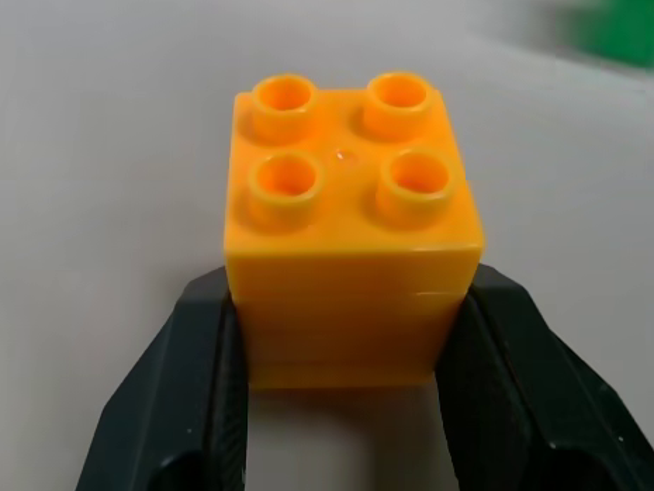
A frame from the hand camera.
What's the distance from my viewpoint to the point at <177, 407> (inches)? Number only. 2.4
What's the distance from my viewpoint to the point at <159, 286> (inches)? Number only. 4.1
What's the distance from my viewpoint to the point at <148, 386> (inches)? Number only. 2.5
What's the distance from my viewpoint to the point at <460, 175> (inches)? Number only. 3.0
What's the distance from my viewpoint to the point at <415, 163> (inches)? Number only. 2.9
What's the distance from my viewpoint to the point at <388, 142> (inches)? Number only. 3.2
